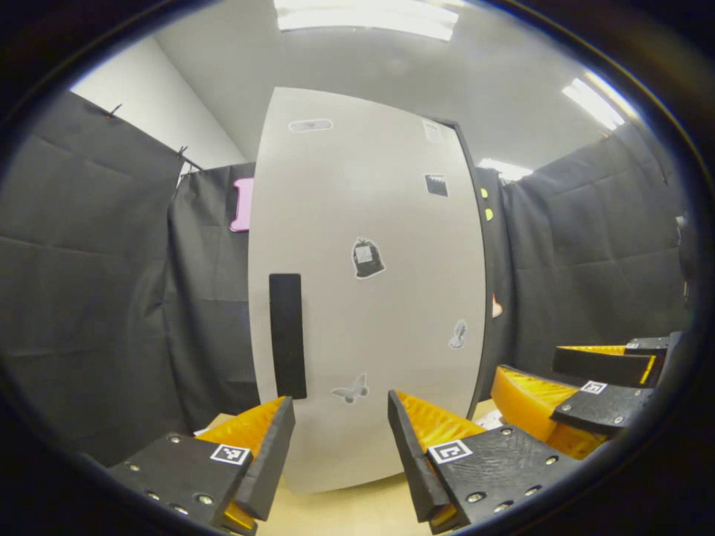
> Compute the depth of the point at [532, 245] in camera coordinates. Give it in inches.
36.8 inches
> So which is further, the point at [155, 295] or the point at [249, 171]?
The point at [249, 171]
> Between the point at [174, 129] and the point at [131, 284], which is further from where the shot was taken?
The point at [174, 129]
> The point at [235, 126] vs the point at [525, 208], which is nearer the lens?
The point at [525, 208]
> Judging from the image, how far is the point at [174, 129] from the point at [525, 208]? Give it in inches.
98.5 inches
